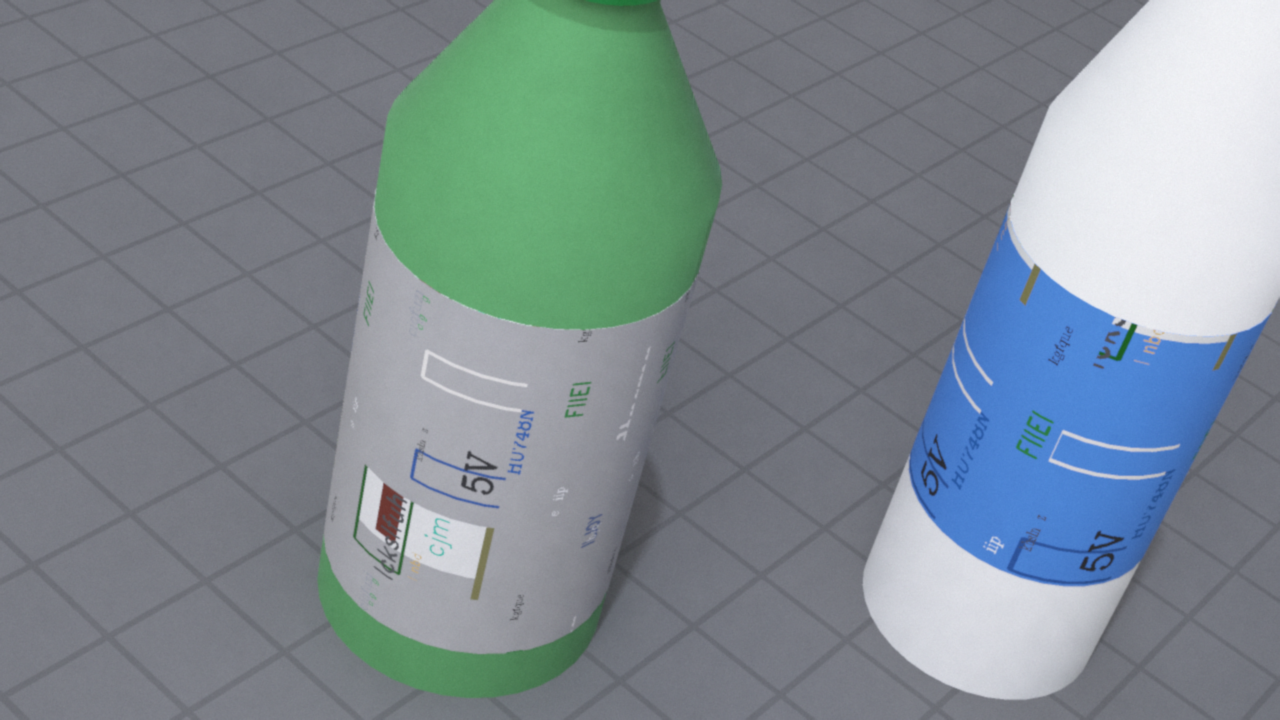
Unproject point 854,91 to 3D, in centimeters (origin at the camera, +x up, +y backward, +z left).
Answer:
(9.3, -68.3, -7.4)

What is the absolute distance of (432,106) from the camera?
370 mm

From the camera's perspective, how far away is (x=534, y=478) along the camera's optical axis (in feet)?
1.308

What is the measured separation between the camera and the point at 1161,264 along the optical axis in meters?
0.393

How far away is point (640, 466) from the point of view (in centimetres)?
42.5

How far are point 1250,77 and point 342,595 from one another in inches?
8.69

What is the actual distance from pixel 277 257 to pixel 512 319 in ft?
0.628

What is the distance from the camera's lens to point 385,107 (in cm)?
61.5

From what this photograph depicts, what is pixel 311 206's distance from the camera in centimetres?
56.8

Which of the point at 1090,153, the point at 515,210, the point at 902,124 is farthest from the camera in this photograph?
the point at 902,124

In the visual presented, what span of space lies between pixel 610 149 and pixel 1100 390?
124 mm

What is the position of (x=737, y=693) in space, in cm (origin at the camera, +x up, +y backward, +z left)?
(-7.8, -45.8, -2.3)

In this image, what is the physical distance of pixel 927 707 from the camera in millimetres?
468

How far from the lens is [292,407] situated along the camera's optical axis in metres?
0.501

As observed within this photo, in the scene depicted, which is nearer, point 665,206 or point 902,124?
point 665,206

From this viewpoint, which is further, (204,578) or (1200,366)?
(204,578)

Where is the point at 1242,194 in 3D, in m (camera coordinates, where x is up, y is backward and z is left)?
(0.032, -0.386, -0.118)

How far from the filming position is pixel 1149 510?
17.38 inches

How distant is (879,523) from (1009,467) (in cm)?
8.4

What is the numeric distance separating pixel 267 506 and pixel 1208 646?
240 millimetres

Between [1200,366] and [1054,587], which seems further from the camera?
[1054,587]

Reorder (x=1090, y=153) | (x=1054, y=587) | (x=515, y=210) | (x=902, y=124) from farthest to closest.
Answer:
(x=902, y=124)
(x=1054, y=587)
(x=1090, y=153)
(x=515, y=210)

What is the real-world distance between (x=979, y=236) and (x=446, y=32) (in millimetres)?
189
